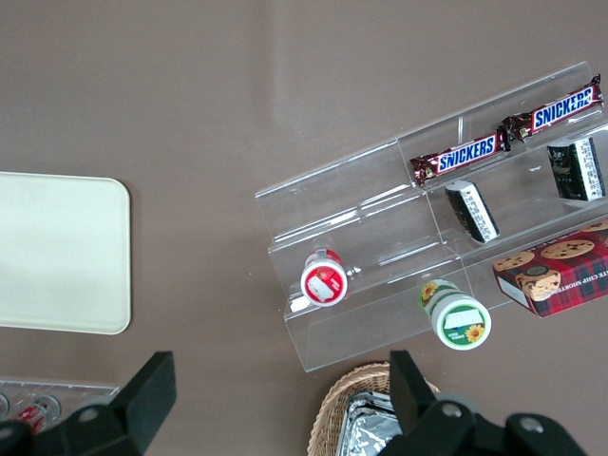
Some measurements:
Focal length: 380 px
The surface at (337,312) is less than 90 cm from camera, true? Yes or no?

Yes

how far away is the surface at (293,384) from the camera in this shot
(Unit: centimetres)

62.1 cm

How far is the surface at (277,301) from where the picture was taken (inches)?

23.7 in

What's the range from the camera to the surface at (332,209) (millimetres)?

571 mm

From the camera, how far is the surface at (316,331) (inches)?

21.1 in

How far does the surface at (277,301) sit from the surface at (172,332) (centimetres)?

18.2 cm

